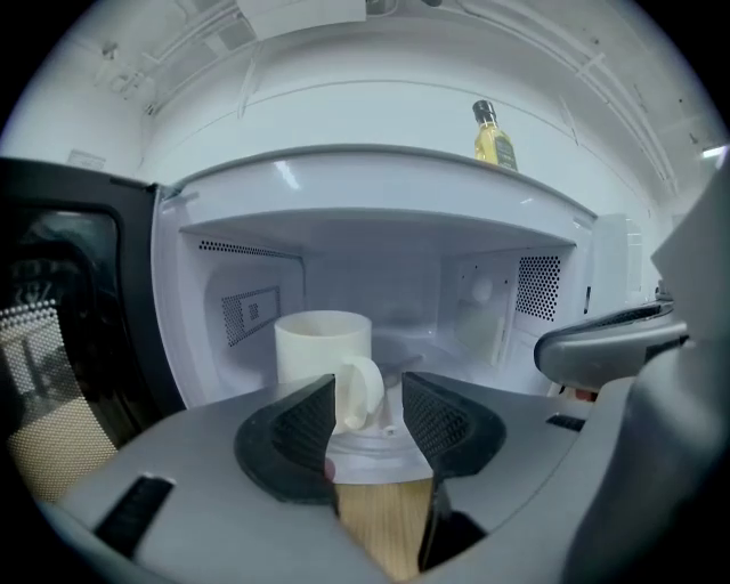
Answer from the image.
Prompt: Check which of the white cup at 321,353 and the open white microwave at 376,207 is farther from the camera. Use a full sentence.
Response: Given the white cup at 321,353 and the open white microwave at 376,207, the farther one from the lens is the white cup.

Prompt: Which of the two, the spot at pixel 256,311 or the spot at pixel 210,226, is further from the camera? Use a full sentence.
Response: Comparing the spot at pixel 256,311 with the spot at pixel 210,226, the object at greater depth is the spot at pixel 256,311.

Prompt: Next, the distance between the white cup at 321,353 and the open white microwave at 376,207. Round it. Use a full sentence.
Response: A straight line from the white cup at 321,353 to the open white microwave at 376,207 would be 9 cm long.

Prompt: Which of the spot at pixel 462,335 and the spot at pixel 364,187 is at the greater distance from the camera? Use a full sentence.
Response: Of the spot at pixel 462,335 and the spot at pixel 364,187, the one sitting further away is the spot at pixel 462,335.

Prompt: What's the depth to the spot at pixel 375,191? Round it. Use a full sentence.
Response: In camera coordinates, the spot at pixel 375,191 has a depth of 7 cm.

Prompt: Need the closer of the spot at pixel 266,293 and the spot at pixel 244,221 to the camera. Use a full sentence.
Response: Of the spot at pixel 266,293 and the spot at pixel 244,221, the one in front from the camera's view is the spot at pixel 244,221.

